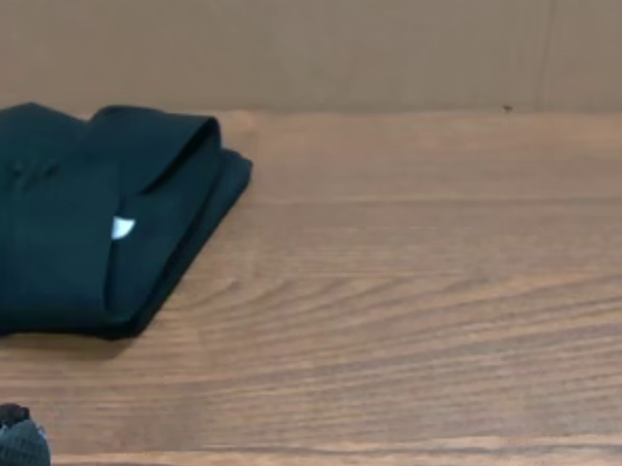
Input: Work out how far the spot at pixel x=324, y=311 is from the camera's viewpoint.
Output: 380 millimetres
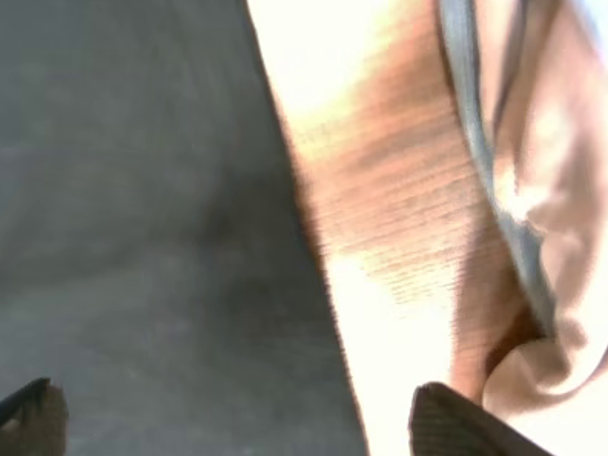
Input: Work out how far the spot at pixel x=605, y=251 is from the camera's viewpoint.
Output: 105 millimetres
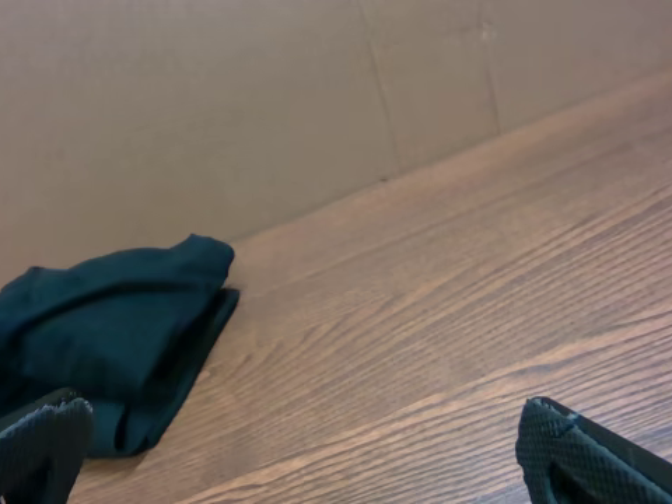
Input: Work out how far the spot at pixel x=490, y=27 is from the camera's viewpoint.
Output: 585 millimetres
